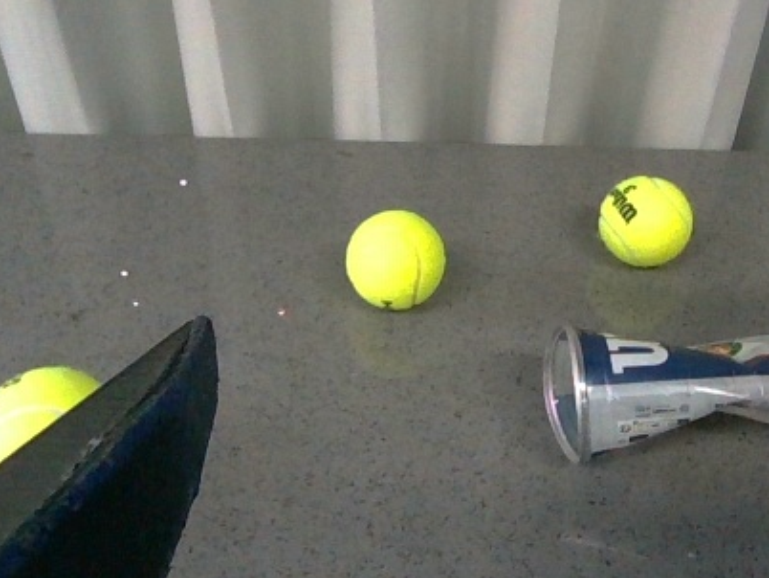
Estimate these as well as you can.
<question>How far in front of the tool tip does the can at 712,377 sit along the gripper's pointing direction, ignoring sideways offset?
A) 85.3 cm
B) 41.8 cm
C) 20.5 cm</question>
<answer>C) 20.5 cm</answer>
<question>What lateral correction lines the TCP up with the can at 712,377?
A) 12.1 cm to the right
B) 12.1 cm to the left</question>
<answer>A) 12.1 cm to the right</answer>
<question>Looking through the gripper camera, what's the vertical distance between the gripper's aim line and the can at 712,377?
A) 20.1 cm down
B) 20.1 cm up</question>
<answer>A) 20.1 cm down</answer>
